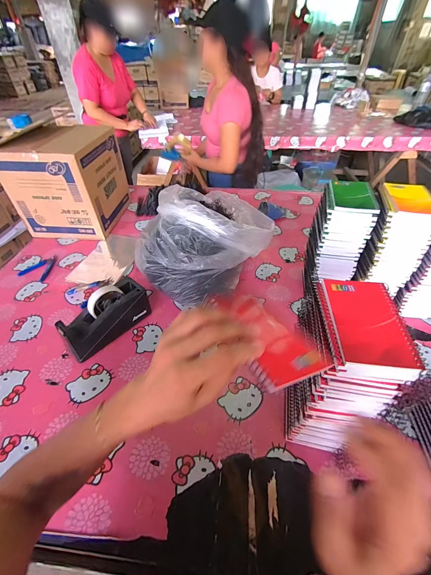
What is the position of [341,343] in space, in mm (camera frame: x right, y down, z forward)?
(141, 62, 292)

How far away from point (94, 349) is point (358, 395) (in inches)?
20.60

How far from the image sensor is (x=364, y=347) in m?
0.29

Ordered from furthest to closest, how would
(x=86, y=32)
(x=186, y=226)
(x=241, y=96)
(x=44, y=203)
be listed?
1. (x=86, y=32)
2. (x=241, y=96)
3. (x=44, y=203)
4. (x=186, y=226)

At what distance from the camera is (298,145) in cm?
194.1

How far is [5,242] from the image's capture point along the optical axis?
1.89 meters

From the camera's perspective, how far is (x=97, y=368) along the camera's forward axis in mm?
574

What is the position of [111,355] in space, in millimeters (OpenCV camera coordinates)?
(-240, 156, 591)

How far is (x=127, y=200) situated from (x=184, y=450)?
985 mm

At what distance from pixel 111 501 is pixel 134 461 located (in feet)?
0.19

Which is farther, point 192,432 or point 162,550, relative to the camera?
point 192,432

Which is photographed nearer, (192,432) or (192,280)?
(192,432)

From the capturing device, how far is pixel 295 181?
2448 mm

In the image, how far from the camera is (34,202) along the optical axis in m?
0.85

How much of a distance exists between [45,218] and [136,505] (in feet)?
2.96

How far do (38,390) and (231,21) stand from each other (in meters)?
1.40

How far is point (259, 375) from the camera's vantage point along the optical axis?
55.8 cm

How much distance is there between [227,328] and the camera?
9.37 inches

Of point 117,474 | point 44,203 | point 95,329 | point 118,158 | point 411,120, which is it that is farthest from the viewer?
point 411,120

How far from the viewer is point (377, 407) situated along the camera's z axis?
1.070 feet

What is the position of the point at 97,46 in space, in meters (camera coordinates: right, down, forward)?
(-0.842, -1.720, 1.809)

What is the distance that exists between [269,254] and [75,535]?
30.93 inches

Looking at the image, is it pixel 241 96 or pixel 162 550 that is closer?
pixel 162 550
